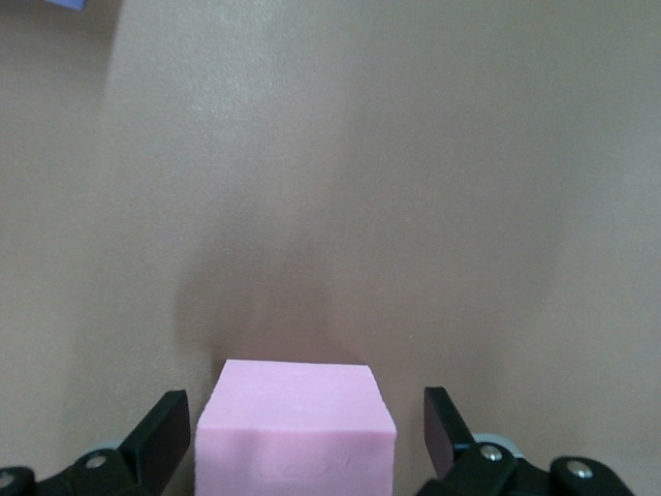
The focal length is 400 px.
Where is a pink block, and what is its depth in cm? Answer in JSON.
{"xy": [287, 429], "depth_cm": 11.4}
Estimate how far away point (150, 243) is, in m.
0.17
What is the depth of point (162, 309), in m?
0.17
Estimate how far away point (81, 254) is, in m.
0.16
